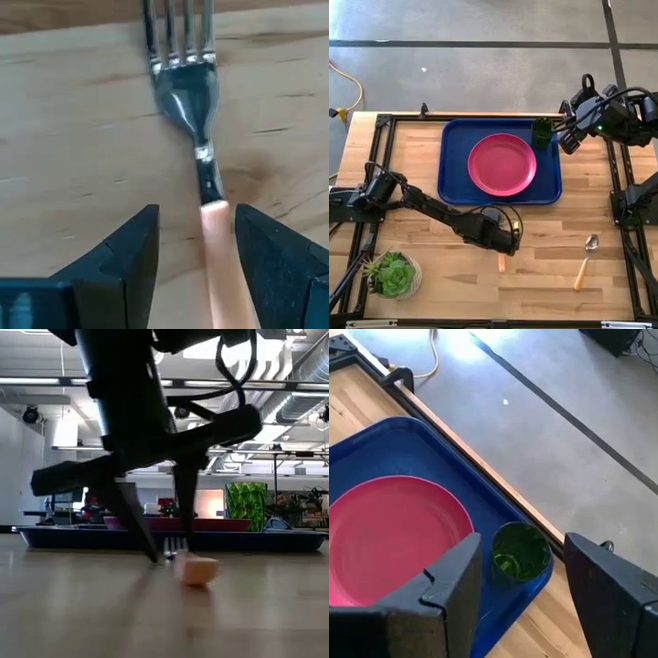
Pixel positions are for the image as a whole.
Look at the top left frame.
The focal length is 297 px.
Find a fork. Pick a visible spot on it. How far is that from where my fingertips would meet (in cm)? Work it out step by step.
Where the fingertips would meet: pixel (201, 218), depth ≈ 11.0 cm
Fork: pixel (188, 87), depth ≈ 10.1 cm
Ahead = object depth − fingertip depth = 10.1 − 11.0 = -0.9 cm
Right of the fingertips ≈ -0.5 cm
Down from the fingertips ≈ -4.6 cm
Distance = √(ahead² + right² + down²) = √((-0.9)² + (-0.5)² + (-4.6)²) = 4.7 cm
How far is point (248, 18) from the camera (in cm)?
11.1
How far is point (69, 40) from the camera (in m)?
0.10
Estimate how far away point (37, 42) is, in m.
0.09
